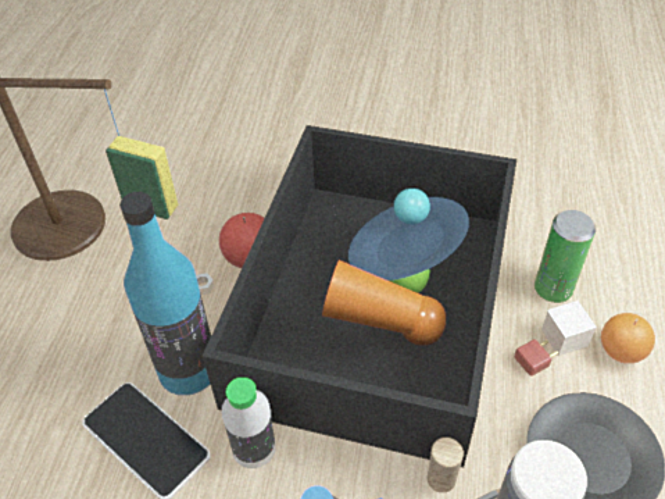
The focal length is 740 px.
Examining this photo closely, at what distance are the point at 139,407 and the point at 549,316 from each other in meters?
0.519

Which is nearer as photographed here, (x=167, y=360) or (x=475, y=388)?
(x=475, y=388)

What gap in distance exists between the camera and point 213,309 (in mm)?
1001

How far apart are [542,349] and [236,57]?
793 mm

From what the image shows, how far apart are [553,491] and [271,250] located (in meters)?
0.459

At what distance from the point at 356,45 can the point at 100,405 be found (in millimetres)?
822

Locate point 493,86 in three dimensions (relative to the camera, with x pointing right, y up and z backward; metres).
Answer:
(0.285, 0.287, -1.303)

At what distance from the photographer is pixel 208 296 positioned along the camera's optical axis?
1.015 meters

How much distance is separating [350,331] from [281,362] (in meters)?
0.099

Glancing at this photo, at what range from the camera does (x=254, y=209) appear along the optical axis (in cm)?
112.1

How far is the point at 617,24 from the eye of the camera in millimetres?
1422

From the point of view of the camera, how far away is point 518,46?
54.34 inches

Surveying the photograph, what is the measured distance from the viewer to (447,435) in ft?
2.626

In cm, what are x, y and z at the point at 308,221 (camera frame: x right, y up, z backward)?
(-3.5, 4.1, -109.8)

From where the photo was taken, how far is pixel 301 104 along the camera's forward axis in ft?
4.202

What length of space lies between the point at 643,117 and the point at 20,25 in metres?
1.178

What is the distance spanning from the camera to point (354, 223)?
1.094 meters

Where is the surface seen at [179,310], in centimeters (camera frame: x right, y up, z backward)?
(-16.3, -6.5, -79.5)

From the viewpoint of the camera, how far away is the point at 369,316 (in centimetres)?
86.8
